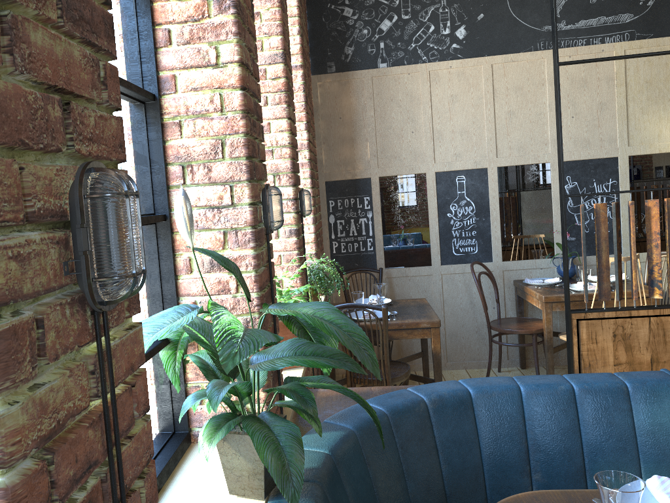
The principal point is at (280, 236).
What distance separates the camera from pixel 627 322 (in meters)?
2.93

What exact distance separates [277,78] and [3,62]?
2.41 meters

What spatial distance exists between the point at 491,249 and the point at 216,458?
3663 mm

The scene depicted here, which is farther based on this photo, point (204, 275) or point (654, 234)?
point (654, 234)

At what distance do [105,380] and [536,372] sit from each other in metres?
4.16

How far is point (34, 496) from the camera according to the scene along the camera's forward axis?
1.59 ft

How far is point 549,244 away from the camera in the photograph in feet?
15.2

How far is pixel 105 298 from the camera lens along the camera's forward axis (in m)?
0.58

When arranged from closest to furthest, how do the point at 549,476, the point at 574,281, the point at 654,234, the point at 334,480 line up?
the point at 334,480, the point at 549,476, the point at 654,234, the point at 574,281

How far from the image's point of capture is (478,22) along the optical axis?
4.60 metres

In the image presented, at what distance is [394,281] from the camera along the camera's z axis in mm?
4810

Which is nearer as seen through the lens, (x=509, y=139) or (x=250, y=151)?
(x=250, y=151)

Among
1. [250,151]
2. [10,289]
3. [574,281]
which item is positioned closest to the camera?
[10,289]

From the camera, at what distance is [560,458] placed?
190 centimetres

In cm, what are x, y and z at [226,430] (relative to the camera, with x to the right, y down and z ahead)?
(-12, 42, 125)

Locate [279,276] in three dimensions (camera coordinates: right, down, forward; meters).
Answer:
(-0.01, 0.20, 2.88)

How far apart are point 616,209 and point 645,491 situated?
175 centimetres

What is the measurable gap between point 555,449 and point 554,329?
307cm

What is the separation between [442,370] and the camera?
15.8ft

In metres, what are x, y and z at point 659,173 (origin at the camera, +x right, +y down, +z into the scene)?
(2.96, -0.49, 4.49)

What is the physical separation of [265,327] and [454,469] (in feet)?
2.68

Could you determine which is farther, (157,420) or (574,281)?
(574,281)

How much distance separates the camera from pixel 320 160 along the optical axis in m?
4.81
